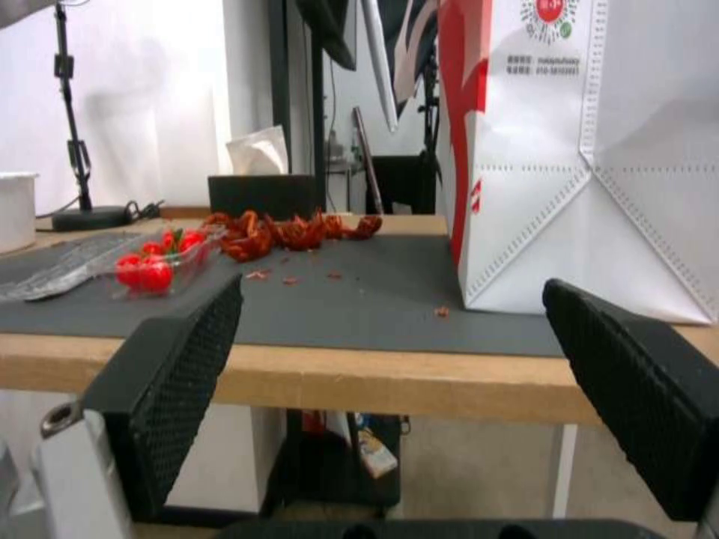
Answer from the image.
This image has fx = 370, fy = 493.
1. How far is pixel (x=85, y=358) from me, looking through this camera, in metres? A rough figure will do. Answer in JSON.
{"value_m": 0.28}
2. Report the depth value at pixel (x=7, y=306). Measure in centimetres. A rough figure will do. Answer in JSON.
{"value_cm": 37}
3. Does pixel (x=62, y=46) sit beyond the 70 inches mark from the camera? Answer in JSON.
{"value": false}
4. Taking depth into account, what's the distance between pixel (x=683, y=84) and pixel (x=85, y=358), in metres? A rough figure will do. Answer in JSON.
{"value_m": 0.49}
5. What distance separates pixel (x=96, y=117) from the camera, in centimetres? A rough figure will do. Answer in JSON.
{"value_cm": 94}
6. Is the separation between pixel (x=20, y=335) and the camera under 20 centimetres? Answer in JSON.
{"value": false}
